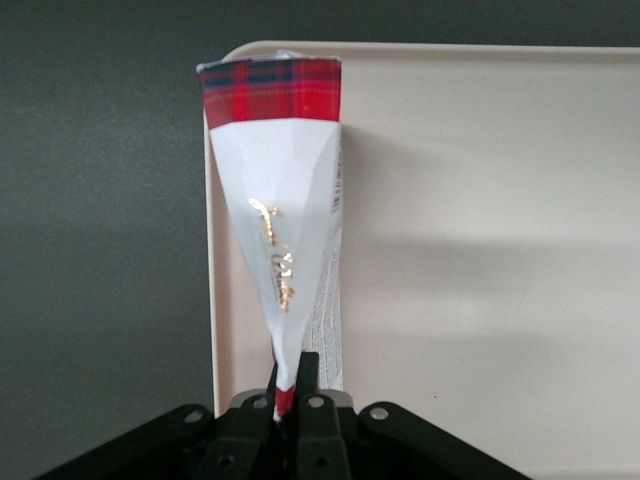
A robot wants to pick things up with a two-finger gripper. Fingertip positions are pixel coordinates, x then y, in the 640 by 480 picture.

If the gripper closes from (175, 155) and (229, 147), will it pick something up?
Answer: No

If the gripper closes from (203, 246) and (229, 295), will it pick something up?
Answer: No

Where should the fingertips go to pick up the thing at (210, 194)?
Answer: [[194, 290], [240, 289]]

